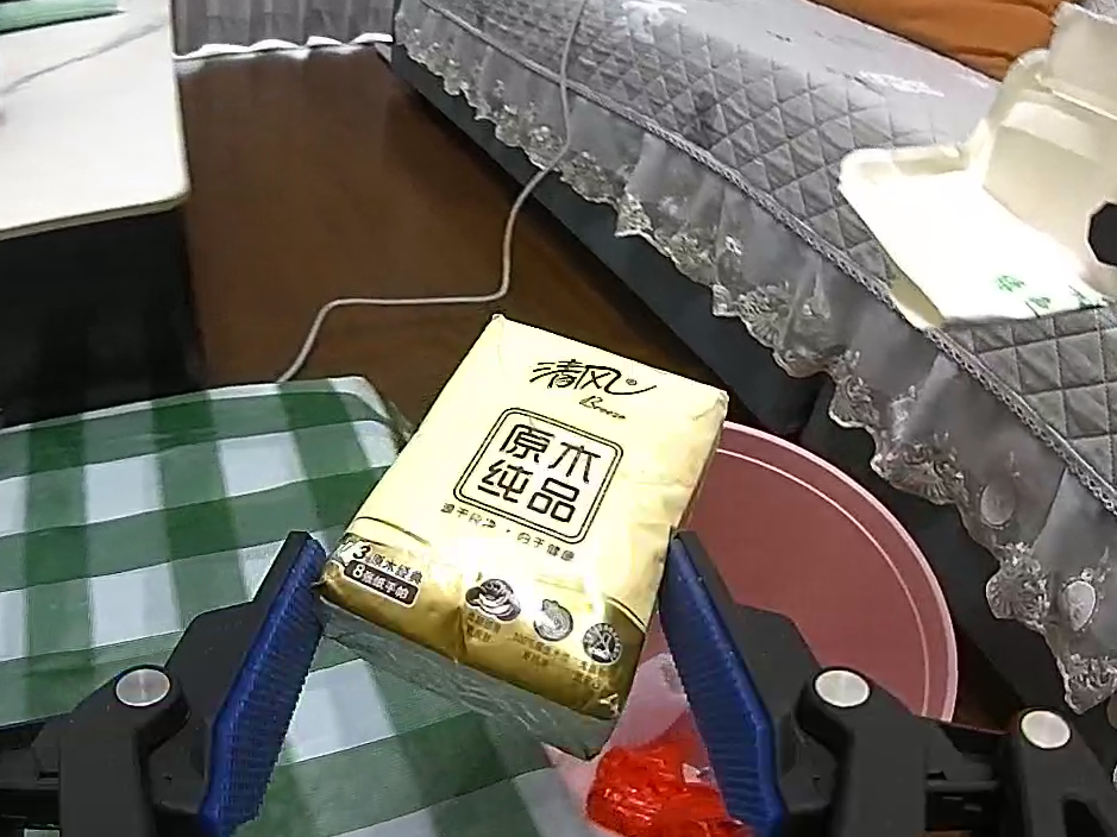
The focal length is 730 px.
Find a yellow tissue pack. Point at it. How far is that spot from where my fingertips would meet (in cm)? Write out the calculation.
Where the fingertips would meet: pixel (495, 552), depth ≈ 13.1 cm
Yellow tissue pack: pixel (499, 565), depth ≈ 10.8 cm
Ahead = object depth - fingertip depth = 10.8 - 13.1 = -2.3 cm
Right of the fingertips ≈ 0.1 cm
Down from the fingertips ≈ -0.4 cm
Distance = sqrt(ahead^2 + right^2 + down^2) = sqrt((-2.3)^2 + 0.1^2 + (-0.4)^2) = 2.3 cm
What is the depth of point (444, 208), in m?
1.18
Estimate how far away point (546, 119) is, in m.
1.01
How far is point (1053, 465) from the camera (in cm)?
41.6
